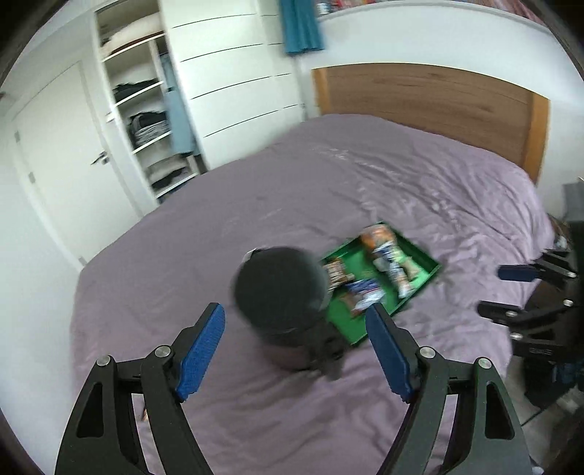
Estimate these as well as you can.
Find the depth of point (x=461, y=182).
59.6 cm
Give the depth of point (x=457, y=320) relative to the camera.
37.4 cm
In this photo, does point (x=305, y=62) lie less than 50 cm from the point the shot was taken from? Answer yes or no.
no
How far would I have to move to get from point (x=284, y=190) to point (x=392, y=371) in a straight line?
83.1 cm
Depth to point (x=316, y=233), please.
65.0 cm
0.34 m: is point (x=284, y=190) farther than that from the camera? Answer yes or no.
yes
